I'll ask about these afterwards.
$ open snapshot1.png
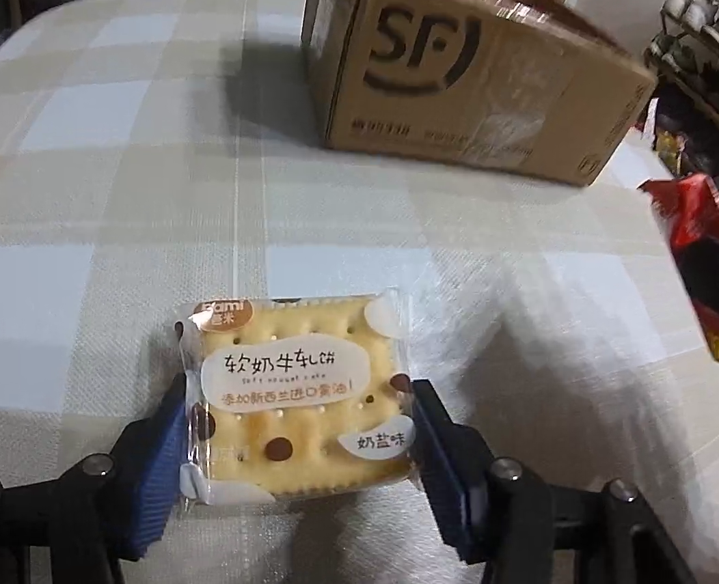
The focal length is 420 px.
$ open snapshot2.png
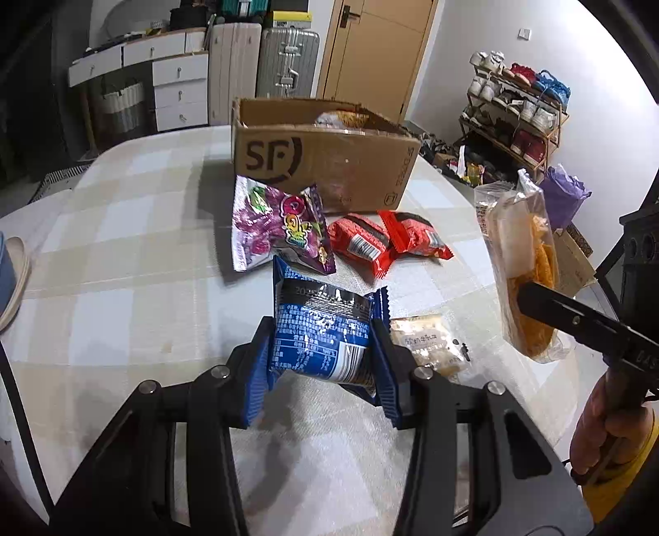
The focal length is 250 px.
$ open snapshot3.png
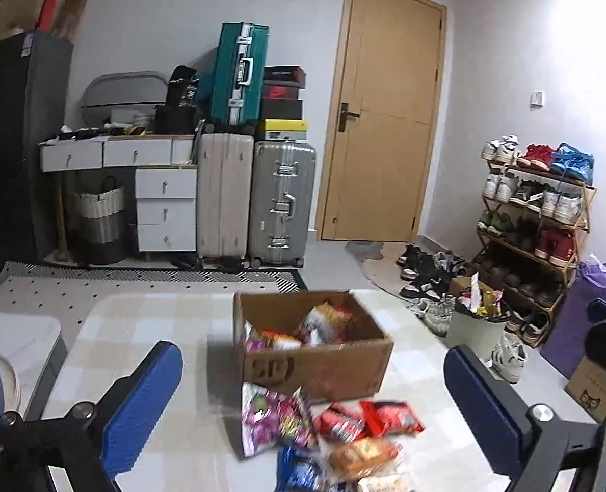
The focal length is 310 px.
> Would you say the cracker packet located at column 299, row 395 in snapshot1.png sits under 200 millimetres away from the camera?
yes
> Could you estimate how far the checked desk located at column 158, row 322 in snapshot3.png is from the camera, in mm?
681 millimetres
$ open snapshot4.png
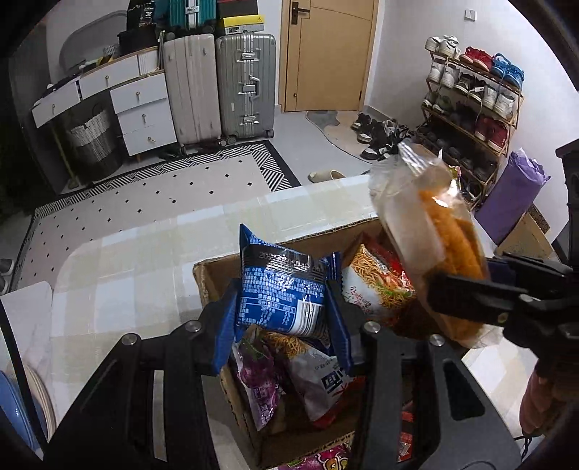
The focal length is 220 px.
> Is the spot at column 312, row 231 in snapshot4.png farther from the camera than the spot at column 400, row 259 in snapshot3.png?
no
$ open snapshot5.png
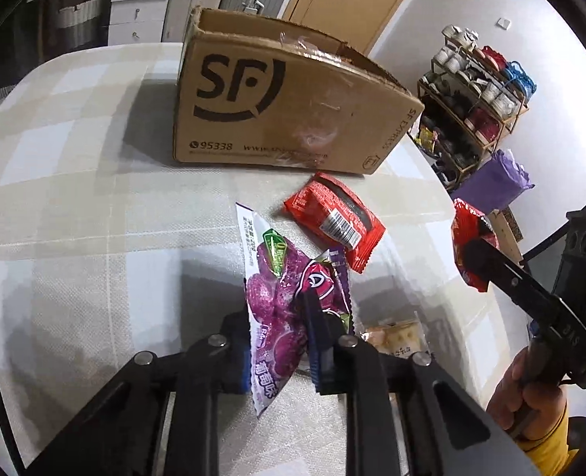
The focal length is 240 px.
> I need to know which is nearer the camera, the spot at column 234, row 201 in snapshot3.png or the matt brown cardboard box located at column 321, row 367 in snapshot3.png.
the matt brown cardboard box located at column 321, row 367 in snapshot3.png
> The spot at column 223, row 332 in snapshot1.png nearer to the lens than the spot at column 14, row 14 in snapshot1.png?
yes
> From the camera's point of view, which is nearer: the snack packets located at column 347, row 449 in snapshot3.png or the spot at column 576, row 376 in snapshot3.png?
the snack packets located at column 347, row 449 in snapshot3.png
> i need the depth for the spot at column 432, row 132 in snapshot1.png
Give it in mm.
221 millimetres
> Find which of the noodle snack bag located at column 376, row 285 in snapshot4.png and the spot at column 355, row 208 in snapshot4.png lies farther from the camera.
the spot at column 355, row 208 in snapshot4.png
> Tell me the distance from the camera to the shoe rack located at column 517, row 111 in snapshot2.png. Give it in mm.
1244 millimetres
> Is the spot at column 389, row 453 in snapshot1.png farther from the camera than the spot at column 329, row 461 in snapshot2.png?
no
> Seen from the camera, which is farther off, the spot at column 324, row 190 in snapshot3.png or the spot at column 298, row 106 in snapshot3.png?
the spot at column 324, row 190 in snapshot3.png
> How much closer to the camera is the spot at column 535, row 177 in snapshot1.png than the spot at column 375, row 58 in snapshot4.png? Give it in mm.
1750 millimetres
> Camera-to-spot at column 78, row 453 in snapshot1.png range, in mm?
115 millimetres
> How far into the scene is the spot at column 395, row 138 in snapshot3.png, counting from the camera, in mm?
2839 millimetres
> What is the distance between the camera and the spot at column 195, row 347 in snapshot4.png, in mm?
64 millimetres
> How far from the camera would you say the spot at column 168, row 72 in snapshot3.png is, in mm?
1954 millimetres
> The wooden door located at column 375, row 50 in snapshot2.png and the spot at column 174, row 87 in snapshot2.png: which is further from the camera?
the wooden door located at column 375, row 50 in snapshot2.png
